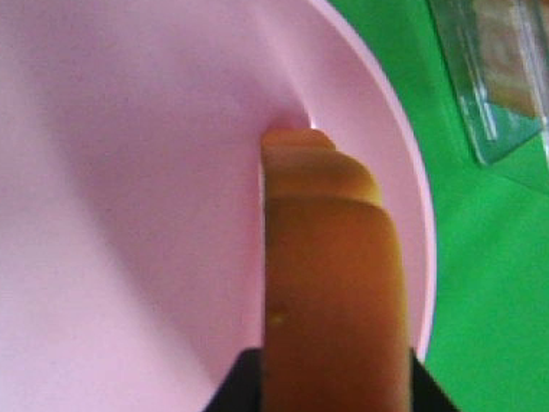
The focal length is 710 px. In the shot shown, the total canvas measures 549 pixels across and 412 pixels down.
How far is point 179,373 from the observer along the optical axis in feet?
0.69

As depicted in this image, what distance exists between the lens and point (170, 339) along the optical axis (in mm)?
207

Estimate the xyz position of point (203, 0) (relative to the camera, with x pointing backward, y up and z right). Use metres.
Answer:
(-0.181, 0.052, -0.018)

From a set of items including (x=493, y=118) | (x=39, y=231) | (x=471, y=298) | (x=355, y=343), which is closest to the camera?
(x=355, y=343)

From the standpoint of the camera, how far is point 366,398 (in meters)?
0.08

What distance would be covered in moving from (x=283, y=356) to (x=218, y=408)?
0.064 feet

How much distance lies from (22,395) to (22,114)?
74mm

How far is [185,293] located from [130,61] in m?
0.07

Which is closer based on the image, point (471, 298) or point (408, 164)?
point (408, 164)

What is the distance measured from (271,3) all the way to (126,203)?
0.214 feet

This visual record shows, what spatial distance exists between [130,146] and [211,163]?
23 mm

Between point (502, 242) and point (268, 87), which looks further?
point (502, 242)

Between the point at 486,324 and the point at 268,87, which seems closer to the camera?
the point at 268,87

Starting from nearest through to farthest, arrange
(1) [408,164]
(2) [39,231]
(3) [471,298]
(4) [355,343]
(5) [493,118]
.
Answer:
(4) [355,343]
(2) [39,231]
(1) [408,164]
(5) [493,118]
(3) [471,298]

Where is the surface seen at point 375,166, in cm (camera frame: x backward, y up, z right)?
(-20.8, 1.2, 3.0)

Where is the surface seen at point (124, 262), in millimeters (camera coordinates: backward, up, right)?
(-198, -16, -41)

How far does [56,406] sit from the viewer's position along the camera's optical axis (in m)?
0.20

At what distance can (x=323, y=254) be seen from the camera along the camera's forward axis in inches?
3.33

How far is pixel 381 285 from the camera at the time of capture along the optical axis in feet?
0.27

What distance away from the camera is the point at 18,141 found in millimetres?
178

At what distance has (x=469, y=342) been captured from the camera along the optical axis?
27.4 centimetres

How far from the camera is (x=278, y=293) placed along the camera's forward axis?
8.3cm

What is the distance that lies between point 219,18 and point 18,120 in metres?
0.06
